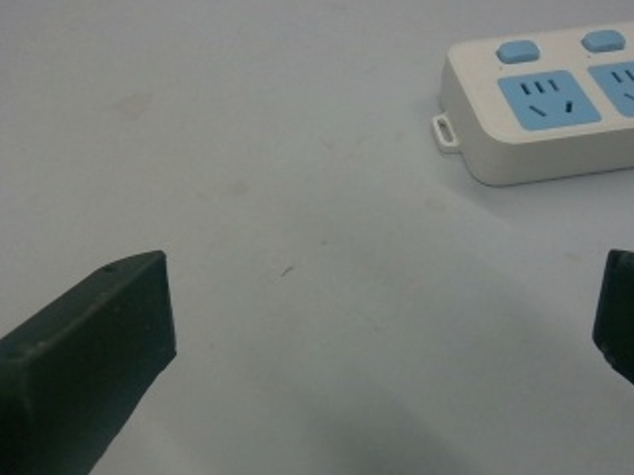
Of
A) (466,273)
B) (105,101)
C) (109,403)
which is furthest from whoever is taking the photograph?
(105,101)

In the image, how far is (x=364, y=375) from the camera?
15.1 centimetres

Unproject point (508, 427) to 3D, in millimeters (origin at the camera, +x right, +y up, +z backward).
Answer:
(62, -62, -137)

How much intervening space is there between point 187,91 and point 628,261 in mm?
228

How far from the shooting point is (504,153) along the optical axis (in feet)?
0.567

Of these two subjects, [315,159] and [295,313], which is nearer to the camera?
[295,313]

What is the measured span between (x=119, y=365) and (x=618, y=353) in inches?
3.68

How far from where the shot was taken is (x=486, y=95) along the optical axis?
184 millimetres

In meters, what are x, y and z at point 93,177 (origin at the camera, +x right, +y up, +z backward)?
(-0.106, 0.029, -0.213)

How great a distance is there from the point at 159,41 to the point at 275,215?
0.522 feet

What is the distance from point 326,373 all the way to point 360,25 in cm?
21.7

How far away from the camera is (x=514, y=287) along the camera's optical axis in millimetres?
164

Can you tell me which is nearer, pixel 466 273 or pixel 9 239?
pixel 466 273

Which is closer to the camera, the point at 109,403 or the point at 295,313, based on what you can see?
the point at 109,403

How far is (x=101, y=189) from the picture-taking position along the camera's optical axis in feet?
0.684

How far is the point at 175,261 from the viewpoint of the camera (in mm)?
183

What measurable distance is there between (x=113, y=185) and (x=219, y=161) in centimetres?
5.0

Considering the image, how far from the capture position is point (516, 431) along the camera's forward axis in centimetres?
13.6

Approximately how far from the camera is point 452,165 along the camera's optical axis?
0.201m

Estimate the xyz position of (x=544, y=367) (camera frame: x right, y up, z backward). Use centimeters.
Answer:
(7.9, -4.5, -14.6)

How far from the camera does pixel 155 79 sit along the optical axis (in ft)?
0.829

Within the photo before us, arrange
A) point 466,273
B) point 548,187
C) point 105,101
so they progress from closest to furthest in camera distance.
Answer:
1. point 466,273
2. point 548,187
3. point 105,101

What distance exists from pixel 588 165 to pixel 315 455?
6.41 inches
